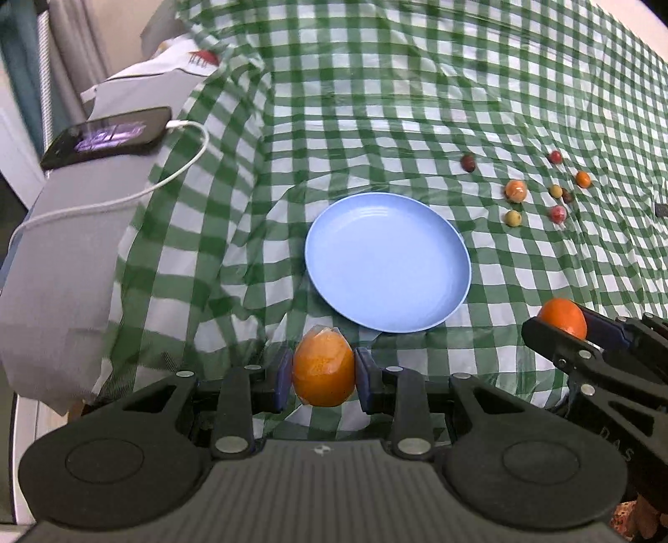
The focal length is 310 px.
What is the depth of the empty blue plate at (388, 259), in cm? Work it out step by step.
Actual span ≈ 20.0 cm
Edges: (312, 223), (462, 302)
Apparent span = √((462 - 312)² + (302 - 223)²) = 170 px
Depth = focal length × actual span / apparent span = 310 × 20.0 / 170 = 36.5 cm
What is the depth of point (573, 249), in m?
0.382
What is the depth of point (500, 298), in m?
0.350
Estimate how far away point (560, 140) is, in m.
0.547
